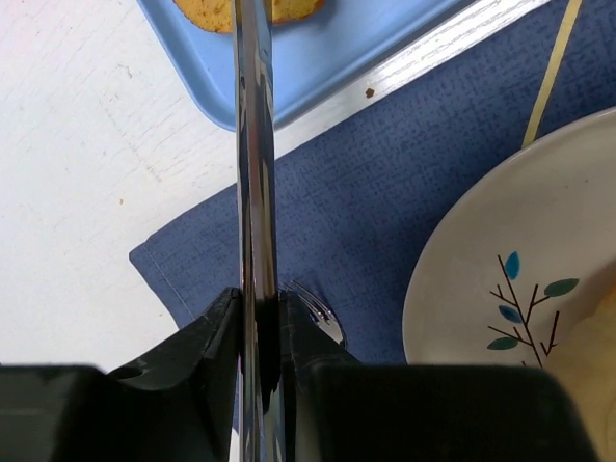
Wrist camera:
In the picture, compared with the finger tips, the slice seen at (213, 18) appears higher.
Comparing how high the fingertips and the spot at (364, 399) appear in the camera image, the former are higher.
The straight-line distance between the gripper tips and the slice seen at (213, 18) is 4.9 inches.
